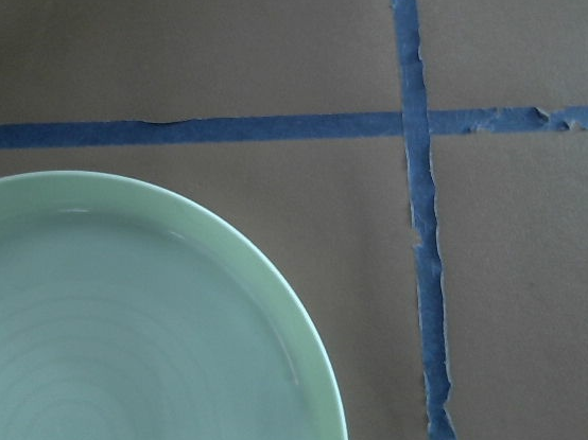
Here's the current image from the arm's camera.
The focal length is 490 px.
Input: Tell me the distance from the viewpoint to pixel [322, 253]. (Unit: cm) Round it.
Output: about 18 centimeters
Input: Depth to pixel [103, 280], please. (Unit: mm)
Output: about 171 millimeters
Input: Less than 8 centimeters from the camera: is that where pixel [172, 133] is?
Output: no
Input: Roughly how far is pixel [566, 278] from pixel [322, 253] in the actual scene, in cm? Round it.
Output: about 9 centimeters
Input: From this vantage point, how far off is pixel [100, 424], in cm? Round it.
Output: about 17 centimeters
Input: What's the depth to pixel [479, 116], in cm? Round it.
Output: about 19 centimeters
